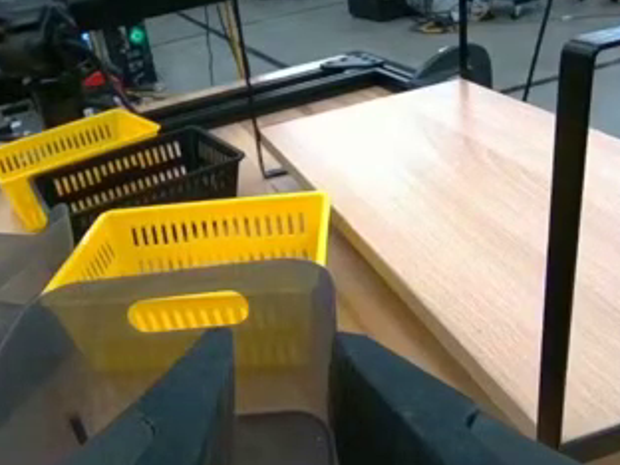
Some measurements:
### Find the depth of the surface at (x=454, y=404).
about 8.0 centimeters

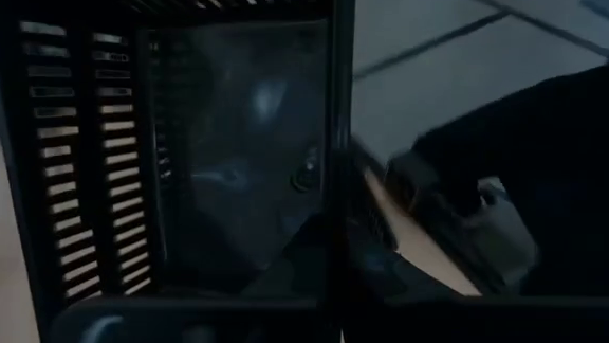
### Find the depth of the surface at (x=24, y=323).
about 31.7 centimeters

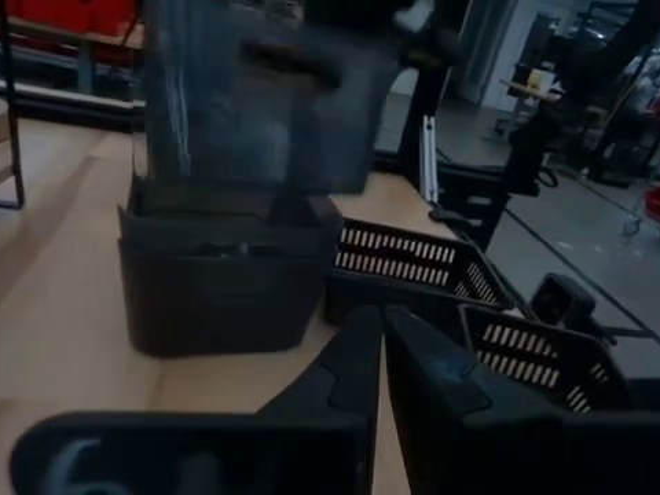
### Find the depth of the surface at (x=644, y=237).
about 376.4 centimeters

